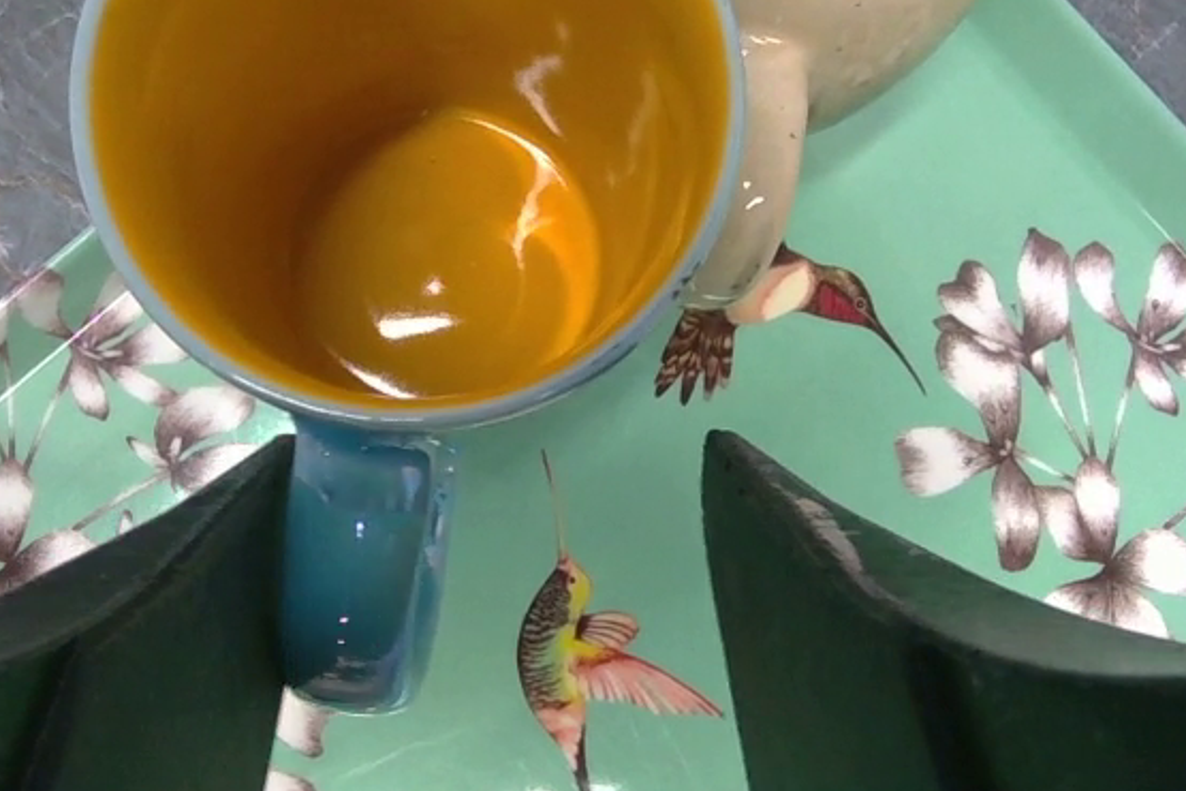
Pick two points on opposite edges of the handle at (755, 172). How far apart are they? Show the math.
Physical size ≈ 4.7 cm
Endpoints: (726, 307), (784, 40)
Size in pixels = √((784 − 726)² + (307 − 40)²) = 273 px
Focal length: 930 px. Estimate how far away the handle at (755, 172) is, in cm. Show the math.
Distance = focal length × physical size / size in pixels = 930 × 4.7 / 273 = 16.0 cm
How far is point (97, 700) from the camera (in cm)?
7.2
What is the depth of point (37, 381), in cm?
21.9
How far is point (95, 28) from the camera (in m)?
0.110
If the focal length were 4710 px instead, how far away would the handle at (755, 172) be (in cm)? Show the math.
Distance = focal length × physical size / size in pixels = 4710 × 4.7 / 273 = 81.1 cm
